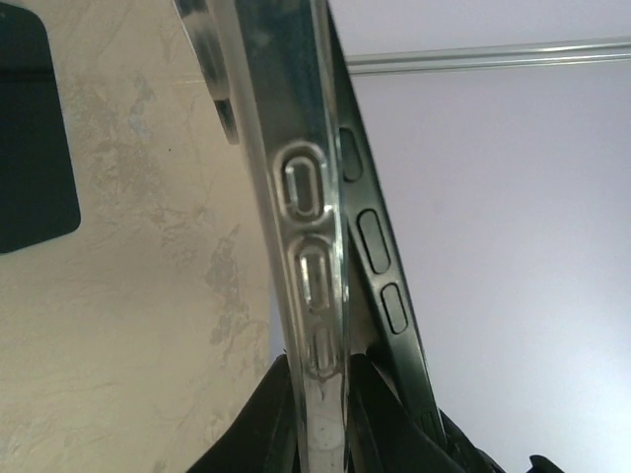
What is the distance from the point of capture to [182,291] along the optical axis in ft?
1.439

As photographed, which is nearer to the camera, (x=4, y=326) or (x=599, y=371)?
(x=4, y=326)

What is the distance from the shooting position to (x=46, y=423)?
275mm

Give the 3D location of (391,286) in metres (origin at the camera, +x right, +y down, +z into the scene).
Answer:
(0.014, 0.009, 0.073)

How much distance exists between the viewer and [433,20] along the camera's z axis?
2.032 ft

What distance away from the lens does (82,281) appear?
0.987 feet

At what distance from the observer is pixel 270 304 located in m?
0.726

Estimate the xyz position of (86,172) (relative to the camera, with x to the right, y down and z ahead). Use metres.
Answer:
(-0.181, -0.051, 0.300)

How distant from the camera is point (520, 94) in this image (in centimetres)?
69.5

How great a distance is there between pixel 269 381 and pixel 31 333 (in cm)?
26.6

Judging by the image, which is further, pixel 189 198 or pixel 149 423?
pixel 189 198

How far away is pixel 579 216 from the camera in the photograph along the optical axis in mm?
678

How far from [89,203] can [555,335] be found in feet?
2.456

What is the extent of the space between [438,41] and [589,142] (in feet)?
1.052

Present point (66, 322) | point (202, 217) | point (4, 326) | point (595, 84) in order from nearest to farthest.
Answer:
point (4, 326) < point (66, 322) < point (202, 217) < point (595, 84)

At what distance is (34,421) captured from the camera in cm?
26.4

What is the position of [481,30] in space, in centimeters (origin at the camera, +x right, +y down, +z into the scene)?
(27.7, -34.9, 64.1)

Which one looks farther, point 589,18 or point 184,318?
point 589,18

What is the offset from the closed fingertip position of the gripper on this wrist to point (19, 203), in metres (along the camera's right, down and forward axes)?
(-0.189, -0.055, 0.145)

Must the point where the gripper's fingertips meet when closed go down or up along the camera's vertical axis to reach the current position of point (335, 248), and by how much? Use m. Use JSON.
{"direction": "up", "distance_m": 0.032}

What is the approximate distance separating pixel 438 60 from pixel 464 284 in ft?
1.386

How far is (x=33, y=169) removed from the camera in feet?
0.814

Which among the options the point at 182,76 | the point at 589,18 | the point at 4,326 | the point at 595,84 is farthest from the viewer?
the point at 595,84

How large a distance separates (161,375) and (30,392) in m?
0.151

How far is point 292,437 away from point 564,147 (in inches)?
30.71

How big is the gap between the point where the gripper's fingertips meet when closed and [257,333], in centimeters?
59.8

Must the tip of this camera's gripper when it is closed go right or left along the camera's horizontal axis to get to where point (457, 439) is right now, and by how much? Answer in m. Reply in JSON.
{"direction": "right", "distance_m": 0.036}
